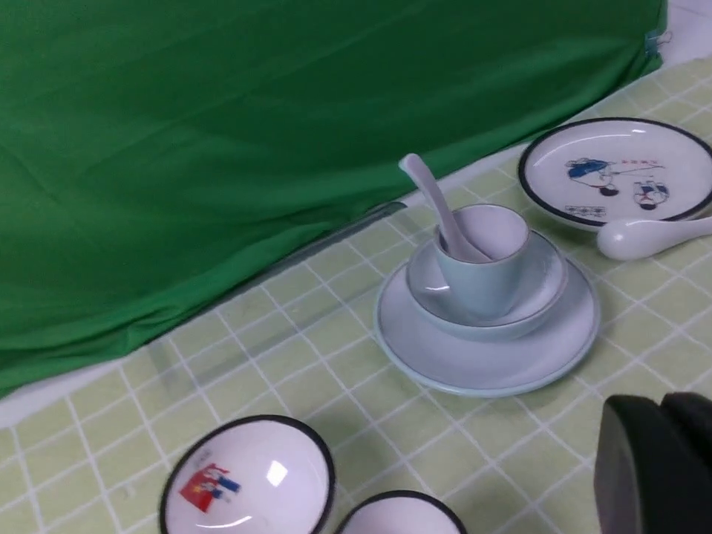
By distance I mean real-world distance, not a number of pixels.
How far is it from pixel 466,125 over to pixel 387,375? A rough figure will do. 313 millimeters
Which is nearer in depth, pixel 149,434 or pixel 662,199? pixel 149,434
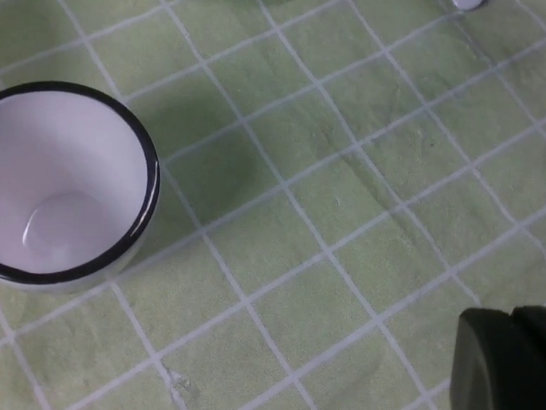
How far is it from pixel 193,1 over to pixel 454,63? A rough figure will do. 151 millimeters
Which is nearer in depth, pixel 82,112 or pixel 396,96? pixel 82,112
